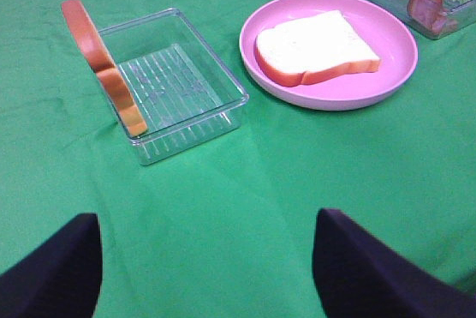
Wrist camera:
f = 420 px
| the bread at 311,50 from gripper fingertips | 44 centimetres. |
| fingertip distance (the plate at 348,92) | 42 centimetres. |
